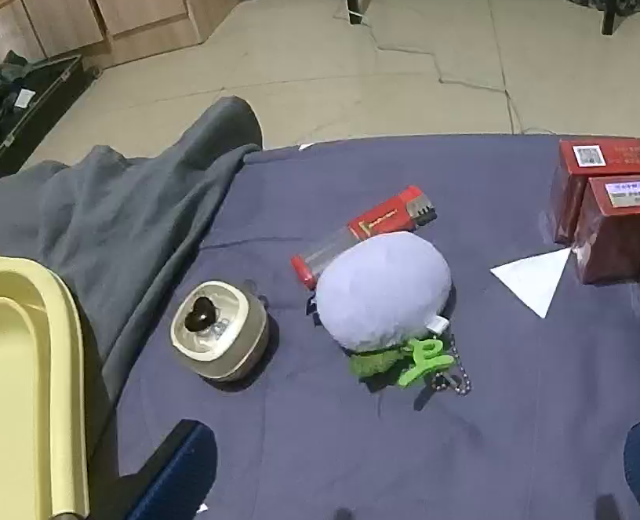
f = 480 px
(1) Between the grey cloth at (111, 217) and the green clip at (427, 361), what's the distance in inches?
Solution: 8.9 inches
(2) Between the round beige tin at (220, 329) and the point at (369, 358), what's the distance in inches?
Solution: 2.7 inches
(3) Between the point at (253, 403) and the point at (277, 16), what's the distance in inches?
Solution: 68.0 inches
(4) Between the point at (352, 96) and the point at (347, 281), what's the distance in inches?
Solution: 42.7 inches
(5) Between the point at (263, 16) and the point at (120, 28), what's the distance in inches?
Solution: 21.9 inches
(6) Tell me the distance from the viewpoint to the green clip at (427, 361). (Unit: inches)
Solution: 7.4 inches
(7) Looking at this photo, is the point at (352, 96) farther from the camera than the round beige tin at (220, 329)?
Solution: yes
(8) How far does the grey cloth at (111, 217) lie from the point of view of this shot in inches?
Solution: 11.8 inches
